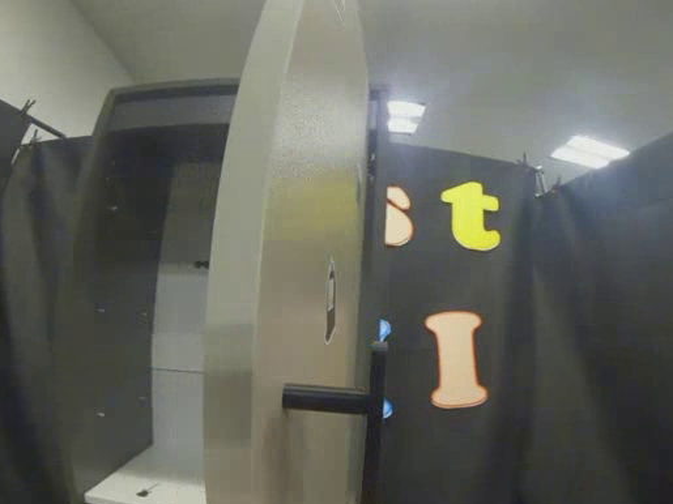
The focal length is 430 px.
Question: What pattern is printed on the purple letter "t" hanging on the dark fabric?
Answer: The letter "t" is yellow, not purple.

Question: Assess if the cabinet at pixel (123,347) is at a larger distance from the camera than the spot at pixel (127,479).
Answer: yep

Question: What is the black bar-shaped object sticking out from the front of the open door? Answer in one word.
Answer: Handle

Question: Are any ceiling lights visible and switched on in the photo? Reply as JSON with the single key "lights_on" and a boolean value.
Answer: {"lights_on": true}

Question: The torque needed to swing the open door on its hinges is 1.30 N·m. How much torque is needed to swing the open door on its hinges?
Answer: Swinging the open door on its hinges needs a torque of 1.30 N·m.

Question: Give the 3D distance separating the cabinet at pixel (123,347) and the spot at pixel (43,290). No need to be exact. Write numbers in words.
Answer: sixty-three centimetres

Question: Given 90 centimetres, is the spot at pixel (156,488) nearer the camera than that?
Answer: yep

